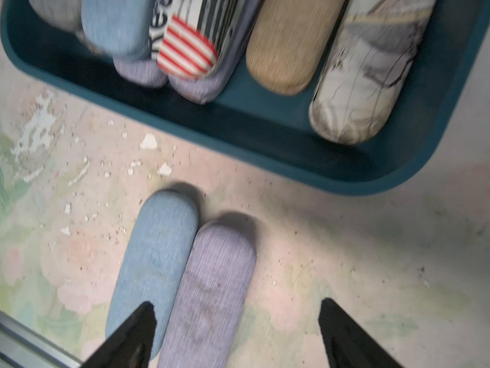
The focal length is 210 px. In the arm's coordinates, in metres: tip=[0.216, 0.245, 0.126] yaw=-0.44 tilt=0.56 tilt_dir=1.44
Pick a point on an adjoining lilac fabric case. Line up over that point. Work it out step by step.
Adjoining lilac fabric case: pixel (201, 91)
Spot straight below the gripper: (249, 257)
Gap right in the picture: about -0.044 m
Gap up in the picture: about 0.140 m
Picture right, in the arm's axes = (cos(yaw), sin(yaw)) = (cos(-0.44), sin(-0.44)) = (0.905, -0.426)
Picture up, in the arm's axes = (-sin(yaw), cos(yaw)) = (0.426, 0.905)
Move = gap right * picture right + gap up * picture up = -0.044 * (0.905, -0.426) + 0.140 * (0.426, 0.905) = (0.020, 0.145) m
Goal = tip + move = (0.216, 0.245) + (0.020, 0.145) = (0.236, 0.390) m
Distance to move = sqrt(0.020^2 + 0.145^2) = 0.146 m
Lined up already (within 0.02 m)? 0.146 >= 0.02, so no
